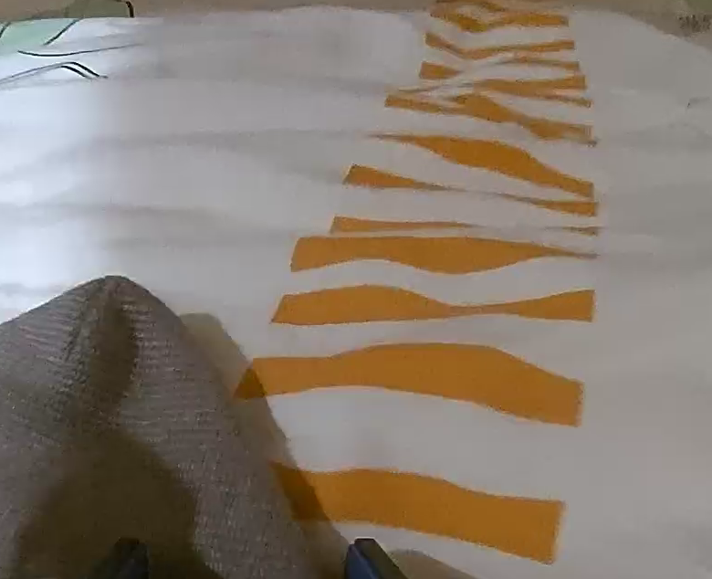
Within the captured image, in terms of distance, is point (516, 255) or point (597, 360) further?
point (516, 255)

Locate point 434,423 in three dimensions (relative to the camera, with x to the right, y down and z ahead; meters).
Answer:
(0.021, 0.034, 0.174)

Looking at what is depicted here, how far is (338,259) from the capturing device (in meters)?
0.230

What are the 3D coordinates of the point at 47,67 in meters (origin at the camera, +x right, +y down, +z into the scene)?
(-0.203, -0.160, 0.418)

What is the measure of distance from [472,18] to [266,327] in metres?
0.327

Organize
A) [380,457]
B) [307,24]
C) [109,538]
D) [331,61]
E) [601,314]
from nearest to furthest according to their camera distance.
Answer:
1. [109,538]
2. [380,457]
3. [601,314]
4. [331,61]
5. [307,24]

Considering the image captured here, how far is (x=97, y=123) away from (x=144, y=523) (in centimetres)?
24.3

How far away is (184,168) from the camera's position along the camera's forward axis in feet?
0.954

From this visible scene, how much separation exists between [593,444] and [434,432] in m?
0.042

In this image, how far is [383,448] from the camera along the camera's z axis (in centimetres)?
17.1

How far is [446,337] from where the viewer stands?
0.194m

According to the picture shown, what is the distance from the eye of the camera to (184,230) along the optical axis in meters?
0.258

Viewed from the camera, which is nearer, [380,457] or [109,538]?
[109,538]

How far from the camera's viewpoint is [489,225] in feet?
0.787

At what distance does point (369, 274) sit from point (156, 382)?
0.077m

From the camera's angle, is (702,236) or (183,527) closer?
(183,527)

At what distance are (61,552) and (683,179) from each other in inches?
10.69

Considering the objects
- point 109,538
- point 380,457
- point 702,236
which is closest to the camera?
point 109,538

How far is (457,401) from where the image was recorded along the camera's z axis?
0.582ft

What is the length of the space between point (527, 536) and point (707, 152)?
0.231 meters

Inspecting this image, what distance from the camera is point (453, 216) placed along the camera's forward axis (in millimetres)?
245

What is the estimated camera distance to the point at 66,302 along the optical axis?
196 millimetres

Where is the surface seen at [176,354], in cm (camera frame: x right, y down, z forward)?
(-5.0, 1.8, 18.8)
